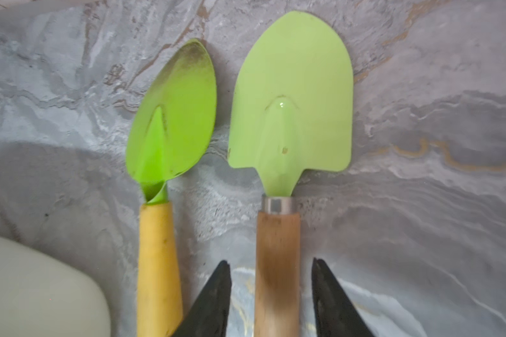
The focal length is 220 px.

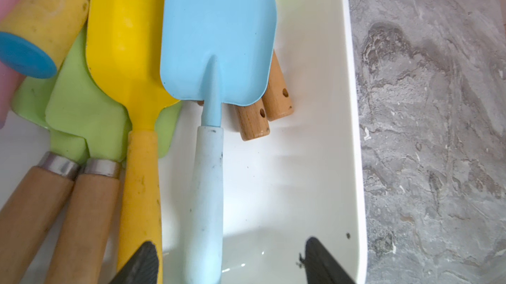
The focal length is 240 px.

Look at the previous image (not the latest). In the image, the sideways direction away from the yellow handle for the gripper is right.
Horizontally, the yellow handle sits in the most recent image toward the left.
